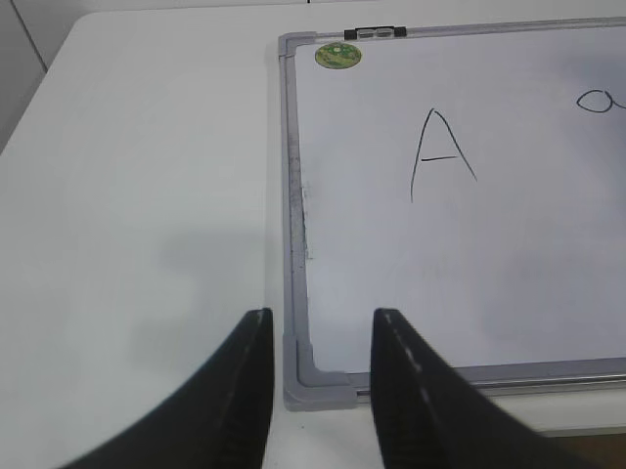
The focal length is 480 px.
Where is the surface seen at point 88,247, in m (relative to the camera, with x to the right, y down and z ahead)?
(-0.186, 0.024, 0.402)

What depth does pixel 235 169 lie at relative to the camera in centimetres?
45.8

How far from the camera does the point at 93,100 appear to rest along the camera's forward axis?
0.537 meters

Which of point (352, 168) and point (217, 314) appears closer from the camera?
point (217, 314)

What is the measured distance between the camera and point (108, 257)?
39.5 centimetres

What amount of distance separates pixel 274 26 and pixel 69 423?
0.507 meters

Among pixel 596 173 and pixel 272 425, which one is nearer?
pixel 272 425

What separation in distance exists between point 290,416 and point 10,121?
57.4cm

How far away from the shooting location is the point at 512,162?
446 millimetres

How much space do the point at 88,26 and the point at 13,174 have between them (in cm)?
27.7

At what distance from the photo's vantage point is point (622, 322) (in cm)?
33.9

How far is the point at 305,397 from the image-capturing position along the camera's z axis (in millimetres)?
307

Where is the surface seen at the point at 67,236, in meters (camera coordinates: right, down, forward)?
(-0.207, 0.016, 0.410)

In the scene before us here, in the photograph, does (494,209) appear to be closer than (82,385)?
No

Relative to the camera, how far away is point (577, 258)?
0.376 meters

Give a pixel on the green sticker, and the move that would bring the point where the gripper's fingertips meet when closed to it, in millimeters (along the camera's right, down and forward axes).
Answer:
(337, 55), offset (27, -225, 451)

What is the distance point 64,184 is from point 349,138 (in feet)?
0.896

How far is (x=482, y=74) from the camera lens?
53.7 centimetres
